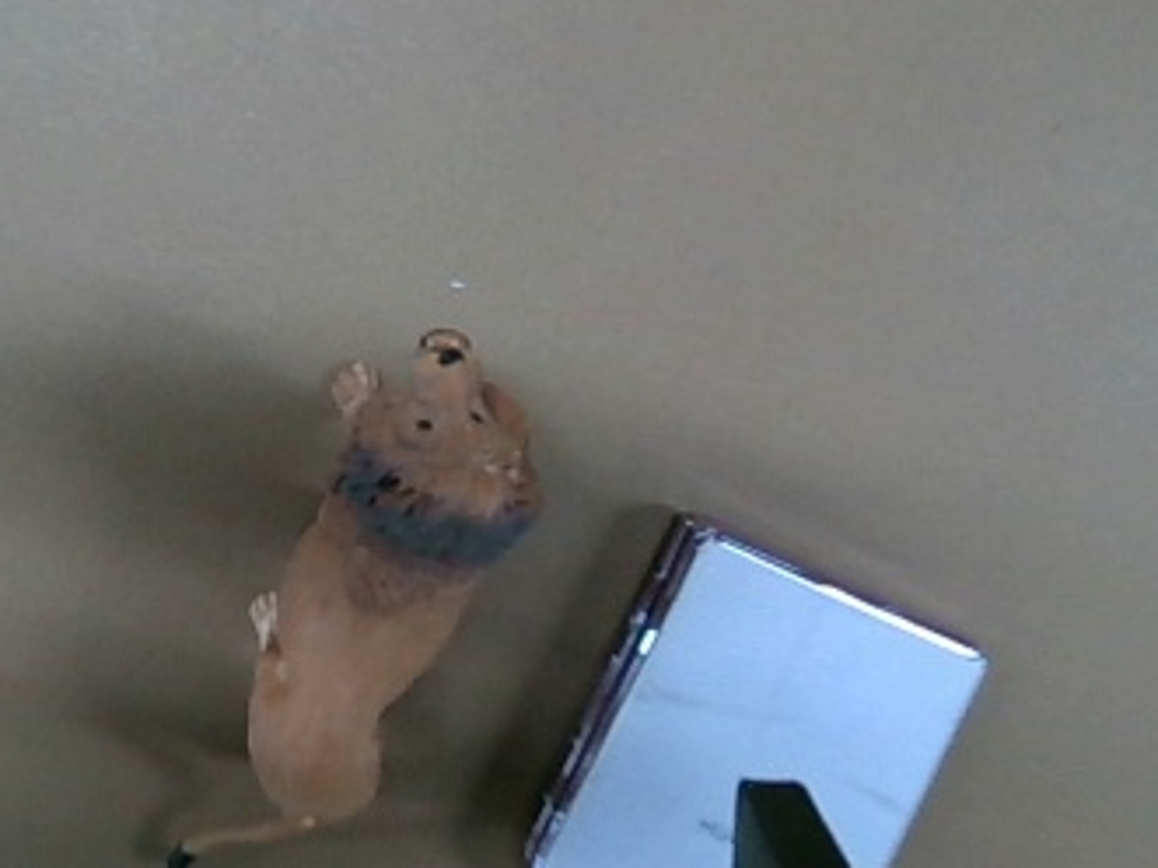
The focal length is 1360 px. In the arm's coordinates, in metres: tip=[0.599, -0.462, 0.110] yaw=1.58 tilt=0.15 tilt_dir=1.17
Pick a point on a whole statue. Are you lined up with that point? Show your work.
Whole statue: pixel (383, 614)
Where the gripper would land: (306, 602)
Gap right in the picture ≈ 0.012 m
Gap up in the picture ≈ 0.000 m
Picture right, in the arm's axes = (cos(yaw), sin(yaw)) = (cos(1.58), sin(1.58)) = (-0.009, 1.000)
Picture up, in the arm's axes = (-sin(yaw), cos(yaw)) = (-1.000, -0.009)
Move = gap right * picture right + gap up * picture up = 0.012 * (-0.009, 1.000) + 0.000 * (-1.000, -0.009) = (0.000, 0.012) m
Target = tip + move = (0.599, -0.462) + (0.000, 0.012) = (0.599, -0.450) m
Length of the move = sqrt(0.000^2 + 0.012^2) = 0.012 m
Lined up (within 0.02 m)? 0.012 < 0.02, so yes
